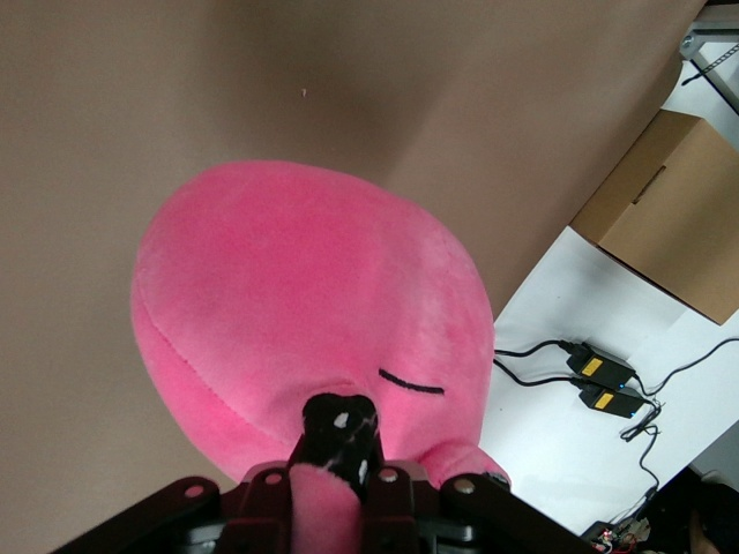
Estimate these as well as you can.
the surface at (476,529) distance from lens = 98 millimeters.
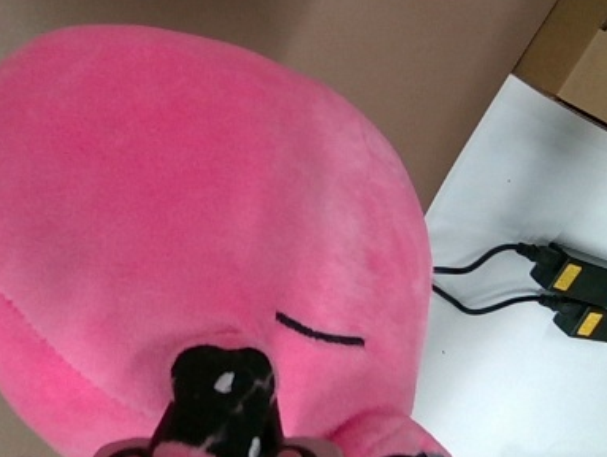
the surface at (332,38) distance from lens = 449 millimeters.
